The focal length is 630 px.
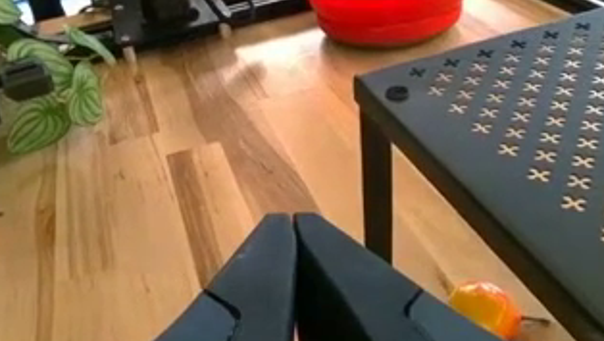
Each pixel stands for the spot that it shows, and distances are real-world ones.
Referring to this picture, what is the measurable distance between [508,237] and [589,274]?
2.4 cm

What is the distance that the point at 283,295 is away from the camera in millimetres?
75

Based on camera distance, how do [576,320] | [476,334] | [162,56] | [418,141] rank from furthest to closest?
1. [162,56]
2. [418,141]
3. [576,320]
4. [476,334]

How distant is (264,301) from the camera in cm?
7.3

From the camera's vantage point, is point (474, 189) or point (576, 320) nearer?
point (576, 320)

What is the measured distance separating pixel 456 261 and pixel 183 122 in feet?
0.88

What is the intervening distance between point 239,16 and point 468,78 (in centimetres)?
47.1

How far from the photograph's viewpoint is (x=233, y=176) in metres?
0.46

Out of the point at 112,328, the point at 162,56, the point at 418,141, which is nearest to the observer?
the point at 418,141

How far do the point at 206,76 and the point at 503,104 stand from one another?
40.5cm

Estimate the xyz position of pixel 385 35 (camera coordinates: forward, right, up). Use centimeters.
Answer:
(58.1, 7.6, 12.5)

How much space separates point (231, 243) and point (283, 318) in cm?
33.5

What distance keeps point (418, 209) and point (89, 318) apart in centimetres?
21.2

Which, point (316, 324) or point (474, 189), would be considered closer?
point (316, 324)

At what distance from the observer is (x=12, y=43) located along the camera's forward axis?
0.50m

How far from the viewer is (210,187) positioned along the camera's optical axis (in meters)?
0.45

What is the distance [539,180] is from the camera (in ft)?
0.66

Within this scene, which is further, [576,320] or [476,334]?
[576,320]

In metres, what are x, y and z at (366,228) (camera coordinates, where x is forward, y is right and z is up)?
(0.319, 0.031, -0.028)

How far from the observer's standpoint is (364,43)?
593 mm

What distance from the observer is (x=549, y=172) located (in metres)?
0.20

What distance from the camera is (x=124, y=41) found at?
65.5 centimetres

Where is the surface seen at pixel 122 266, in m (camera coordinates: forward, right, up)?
(0.391, -0.115, -0.061)
